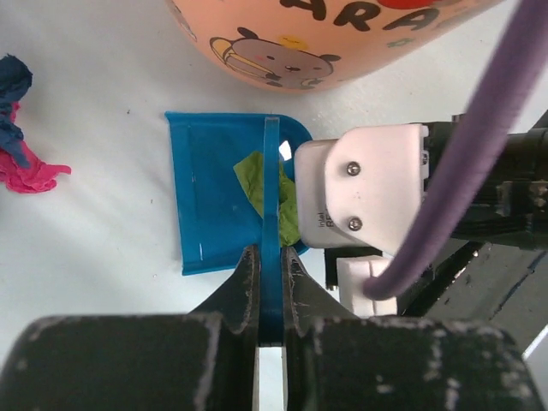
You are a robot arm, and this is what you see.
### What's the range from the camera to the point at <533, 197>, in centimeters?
13.9 centimeters from the camera.

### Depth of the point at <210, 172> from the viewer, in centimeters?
I'd estimate 27.2 centimeters.

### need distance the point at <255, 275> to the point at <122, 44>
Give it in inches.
Estimated: 9.2 inches.

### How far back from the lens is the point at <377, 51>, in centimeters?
Roughly 15.9 centimeters from the viewpoint.

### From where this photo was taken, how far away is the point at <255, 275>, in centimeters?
That's 10.8 centimeters.

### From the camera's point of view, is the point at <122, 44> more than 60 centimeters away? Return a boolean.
False

